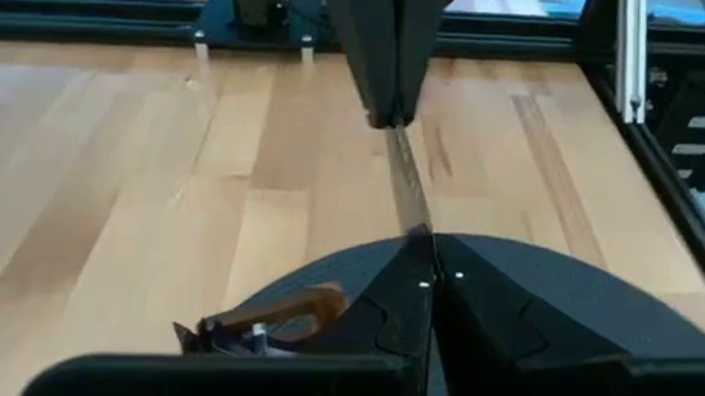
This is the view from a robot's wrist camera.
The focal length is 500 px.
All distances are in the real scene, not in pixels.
measured distance pixel column 6, row 337 to pixel column 167, row 2 ... 385 mm
measured distance pixel column 428, row 126 to pixel column 592, row 297 ... 203 mm
measured distance pixel column 419, row 165 to pixel column 618, row 249 ... 164 mm
pixel column 618, row 249 distance from viewpoint ... 351 mm
